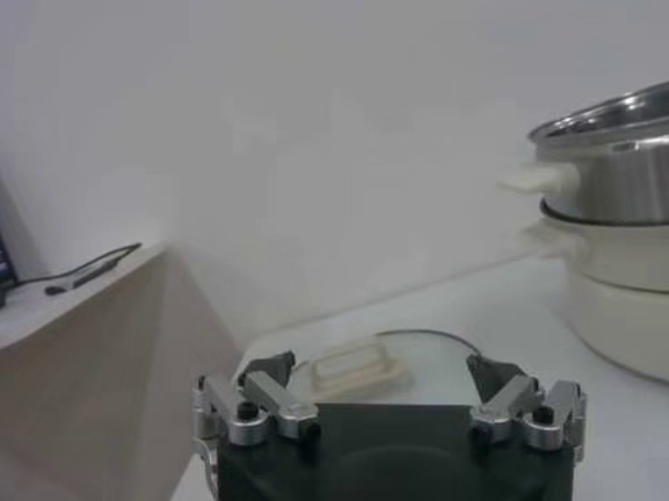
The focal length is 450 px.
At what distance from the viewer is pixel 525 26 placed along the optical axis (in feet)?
2.128

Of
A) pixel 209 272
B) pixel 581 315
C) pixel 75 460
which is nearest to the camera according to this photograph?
pixel 581 315

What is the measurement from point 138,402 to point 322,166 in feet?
1.760

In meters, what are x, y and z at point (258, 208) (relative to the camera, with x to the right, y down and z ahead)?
(-0.121, -0.067, 0.731)

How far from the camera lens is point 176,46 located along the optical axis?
67.3 centimetres

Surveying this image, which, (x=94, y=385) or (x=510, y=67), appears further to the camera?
(x=94, y=385)

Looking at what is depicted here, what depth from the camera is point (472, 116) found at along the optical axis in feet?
2.248

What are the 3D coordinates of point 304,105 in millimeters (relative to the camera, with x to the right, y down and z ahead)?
(-44, -221, 689)

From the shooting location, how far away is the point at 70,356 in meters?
0.804

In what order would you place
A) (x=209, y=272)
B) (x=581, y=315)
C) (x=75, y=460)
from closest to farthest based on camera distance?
(x=581, y=315) < (x=209, y=272) < (x=75, y=460)

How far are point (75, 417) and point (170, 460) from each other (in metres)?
0.187

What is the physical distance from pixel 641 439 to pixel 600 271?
133 mm

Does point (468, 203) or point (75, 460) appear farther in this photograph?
point (75, 460)

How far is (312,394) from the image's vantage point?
50.7 centimetres

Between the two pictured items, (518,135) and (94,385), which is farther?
(94,385)

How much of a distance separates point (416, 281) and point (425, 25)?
1.305 feet

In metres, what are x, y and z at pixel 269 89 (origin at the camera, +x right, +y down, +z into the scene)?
(-0.097, -0.243, 0.685)

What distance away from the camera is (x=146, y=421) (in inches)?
32.93

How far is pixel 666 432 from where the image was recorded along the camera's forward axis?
12.54 inches

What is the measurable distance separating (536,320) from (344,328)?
282 mm

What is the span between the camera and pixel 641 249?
1.058 feet

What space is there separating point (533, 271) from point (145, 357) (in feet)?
2.191

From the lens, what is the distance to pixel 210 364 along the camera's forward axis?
2.645 feet
